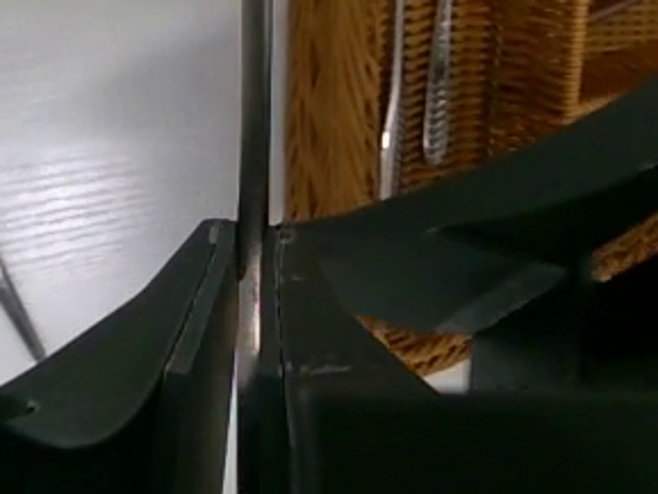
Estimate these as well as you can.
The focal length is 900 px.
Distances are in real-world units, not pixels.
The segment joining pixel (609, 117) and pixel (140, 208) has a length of twenty-three centimetres.
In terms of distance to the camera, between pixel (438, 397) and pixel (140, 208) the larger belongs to pixel (140, 208).
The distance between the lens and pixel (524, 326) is twenty-one centimetres.
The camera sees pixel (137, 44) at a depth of thirty-three centimetres.
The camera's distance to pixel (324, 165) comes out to thirty-six centimetres.
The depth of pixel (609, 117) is seventeen centimetres.
